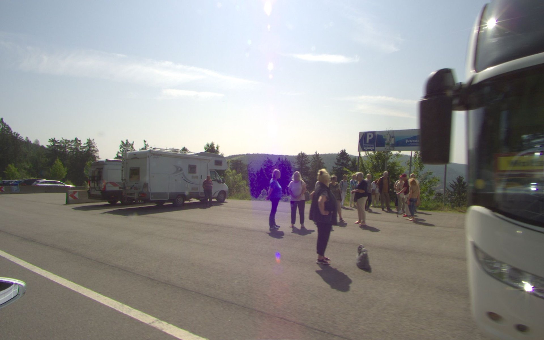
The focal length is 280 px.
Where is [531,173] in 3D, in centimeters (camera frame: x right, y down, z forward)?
(169, -1, 182)

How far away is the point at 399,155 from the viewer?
1857 cm

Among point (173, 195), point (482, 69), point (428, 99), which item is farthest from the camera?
point (173, 195)

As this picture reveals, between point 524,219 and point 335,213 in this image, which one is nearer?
point 524,219

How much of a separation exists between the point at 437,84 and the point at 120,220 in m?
11.2

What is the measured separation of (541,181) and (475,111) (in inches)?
26.9

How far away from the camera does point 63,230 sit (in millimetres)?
8090

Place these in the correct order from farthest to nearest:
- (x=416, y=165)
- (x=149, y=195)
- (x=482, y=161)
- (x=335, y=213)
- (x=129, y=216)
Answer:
(x=416, y=165), (x=149, y=195), (x=129, y=216), (x=335, y=213), (x=482, y=161)

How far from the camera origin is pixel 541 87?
1.85 m

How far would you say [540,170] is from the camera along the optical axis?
1785 mm

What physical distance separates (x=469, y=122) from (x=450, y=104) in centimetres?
72

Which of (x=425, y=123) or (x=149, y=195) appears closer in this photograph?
(x=425, y=123)

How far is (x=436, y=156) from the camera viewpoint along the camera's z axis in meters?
1.75

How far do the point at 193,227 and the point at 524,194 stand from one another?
27.0ft

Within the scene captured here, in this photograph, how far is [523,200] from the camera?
182 centimetres

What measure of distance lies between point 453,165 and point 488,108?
72cm

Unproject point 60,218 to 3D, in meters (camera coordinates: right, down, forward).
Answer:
(-8.06, 1.59, 10.58)

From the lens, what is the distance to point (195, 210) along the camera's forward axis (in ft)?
43.8

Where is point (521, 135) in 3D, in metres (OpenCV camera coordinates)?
(2.39, -0.37, 2.66)

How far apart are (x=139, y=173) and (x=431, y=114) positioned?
15994mm

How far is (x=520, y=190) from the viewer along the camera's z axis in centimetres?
185

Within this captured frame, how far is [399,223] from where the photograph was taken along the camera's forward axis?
31.2ft

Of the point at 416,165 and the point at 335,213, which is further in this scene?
the point at 416,165
